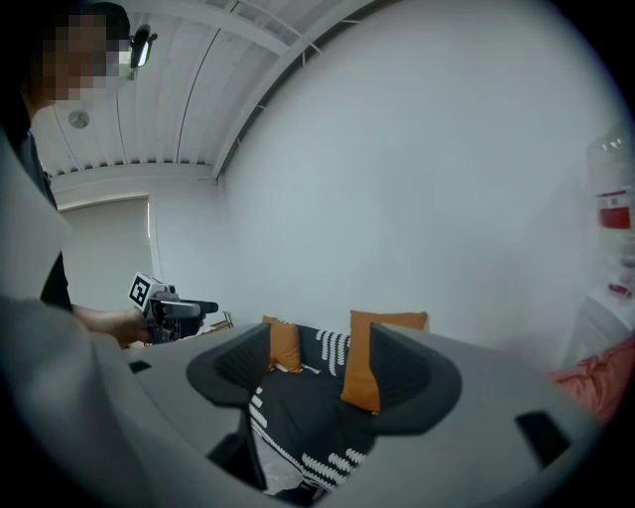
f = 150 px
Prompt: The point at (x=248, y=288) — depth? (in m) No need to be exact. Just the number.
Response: 1.7

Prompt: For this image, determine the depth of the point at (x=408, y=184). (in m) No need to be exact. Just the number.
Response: 0.5

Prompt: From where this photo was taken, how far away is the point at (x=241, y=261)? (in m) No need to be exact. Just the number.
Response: 1.7

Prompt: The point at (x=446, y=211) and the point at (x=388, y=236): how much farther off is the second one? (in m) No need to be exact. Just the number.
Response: 0.2

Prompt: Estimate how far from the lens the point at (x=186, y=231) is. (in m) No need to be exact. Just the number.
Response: 1.6

